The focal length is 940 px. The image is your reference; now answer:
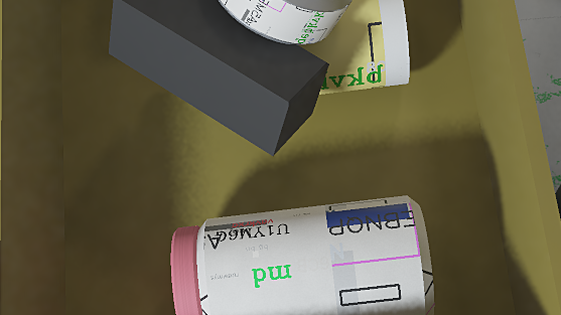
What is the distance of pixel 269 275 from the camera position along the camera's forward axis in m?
0.52

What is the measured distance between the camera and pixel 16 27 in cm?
57.4

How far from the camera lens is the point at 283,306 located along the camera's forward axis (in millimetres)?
520

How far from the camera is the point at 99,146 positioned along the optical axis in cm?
64.3

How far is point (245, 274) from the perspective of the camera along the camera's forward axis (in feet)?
1.71

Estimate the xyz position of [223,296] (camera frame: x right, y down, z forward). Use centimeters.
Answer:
(-3.2, 7.7, 52.0)

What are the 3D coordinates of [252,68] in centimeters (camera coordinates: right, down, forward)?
(-1.6, -5.0, 52.8)

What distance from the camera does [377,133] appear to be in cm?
62.9

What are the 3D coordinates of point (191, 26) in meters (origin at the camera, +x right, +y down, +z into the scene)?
(-0.051, -0.075, 0.540)

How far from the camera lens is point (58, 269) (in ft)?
1.96

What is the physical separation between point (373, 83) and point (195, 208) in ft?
0.47

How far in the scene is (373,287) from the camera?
517 mm

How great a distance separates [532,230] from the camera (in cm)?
50.4
